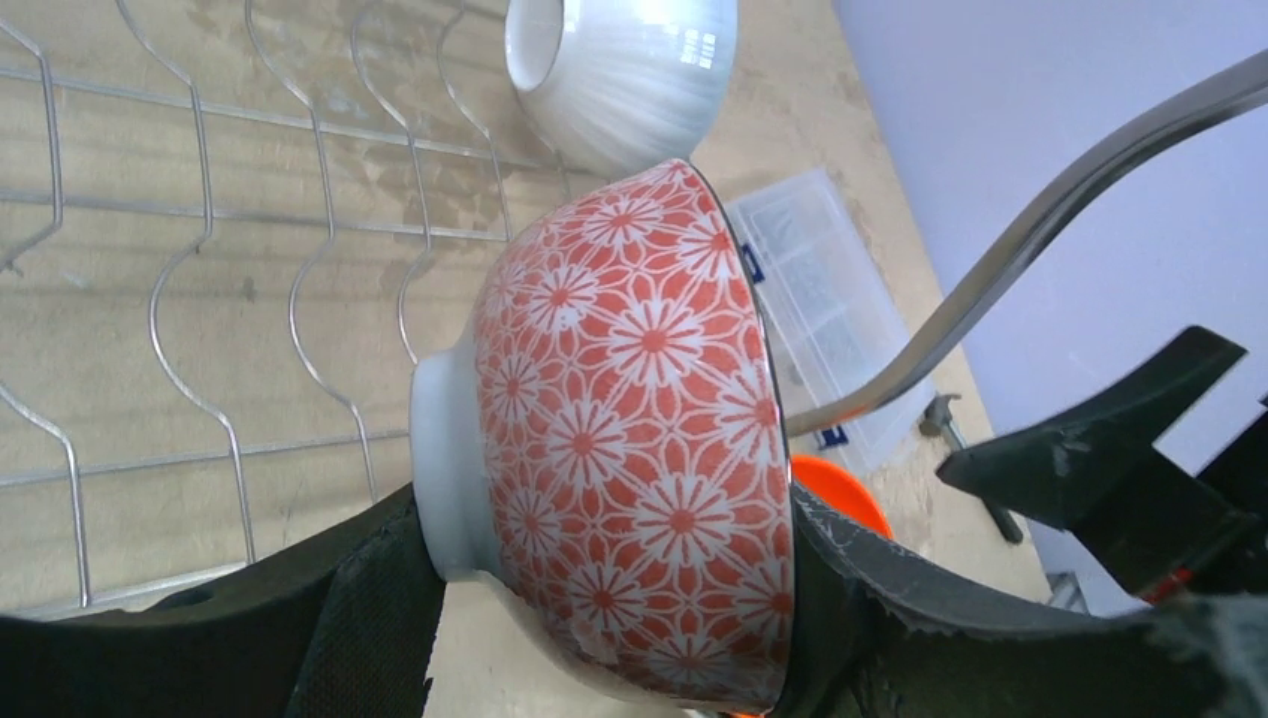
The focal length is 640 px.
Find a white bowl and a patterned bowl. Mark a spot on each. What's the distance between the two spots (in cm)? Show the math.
White bowl: pixel (618, 63), depth ≈ 25.8 cm
Patterned bowl: pixel (595, 433), depth ≈ 9.5 cm
Offset in the image plane ≈ 13.2 cm
Depth offset = 25.8 - 9.5 = 16.3 cm
Straight-line distance = sqrt(offset in the image plane^2 + depth offset^2) = sqrt(13.2^2 + 16.3^2) = 21.0 cm
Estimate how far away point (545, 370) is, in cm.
10.0
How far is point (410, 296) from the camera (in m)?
0.300
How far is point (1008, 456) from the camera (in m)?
0.262
